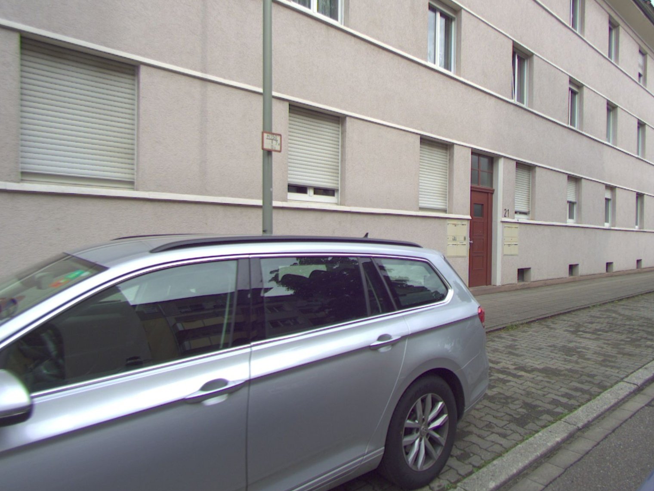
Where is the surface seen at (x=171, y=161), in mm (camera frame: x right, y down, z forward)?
(-2015, -1046, 5583)

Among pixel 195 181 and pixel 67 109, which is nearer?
pixel 67 109

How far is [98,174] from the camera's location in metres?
5.20

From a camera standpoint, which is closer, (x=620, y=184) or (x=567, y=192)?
(x=567, y=192)

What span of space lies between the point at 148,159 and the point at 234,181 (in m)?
1.18

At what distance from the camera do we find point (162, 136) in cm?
550

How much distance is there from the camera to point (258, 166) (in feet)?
20.9

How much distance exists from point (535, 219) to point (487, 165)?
229cm

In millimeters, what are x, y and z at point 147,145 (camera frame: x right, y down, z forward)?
(-2242, -1201, 5409)

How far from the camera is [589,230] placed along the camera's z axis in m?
14.3

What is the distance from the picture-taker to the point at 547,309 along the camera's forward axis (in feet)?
27.3

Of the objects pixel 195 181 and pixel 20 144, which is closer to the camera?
pixel 20 144

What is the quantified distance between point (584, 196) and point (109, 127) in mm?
14323

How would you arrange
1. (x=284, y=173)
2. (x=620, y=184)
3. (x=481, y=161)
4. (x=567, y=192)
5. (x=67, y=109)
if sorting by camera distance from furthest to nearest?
1. (x=620, y=184)
2. (x=567, y=192)
3. (x=481, y=161)
4. (x=284, y=173)
5. (x=67, y=109)

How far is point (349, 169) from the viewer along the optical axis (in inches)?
295

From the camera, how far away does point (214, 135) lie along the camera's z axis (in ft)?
19.4

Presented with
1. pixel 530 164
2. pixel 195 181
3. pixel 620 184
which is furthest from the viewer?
pixel 620 184

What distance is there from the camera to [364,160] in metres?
7.70

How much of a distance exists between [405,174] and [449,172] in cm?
171

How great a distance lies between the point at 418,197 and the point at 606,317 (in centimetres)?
416

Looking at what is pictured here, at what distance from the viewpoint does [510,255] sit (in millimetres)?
11093

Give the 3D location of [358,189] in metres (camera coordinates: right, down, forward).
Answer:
(0.56, -0.97, 7.63)

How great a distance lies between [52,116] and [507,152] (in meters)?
9.76
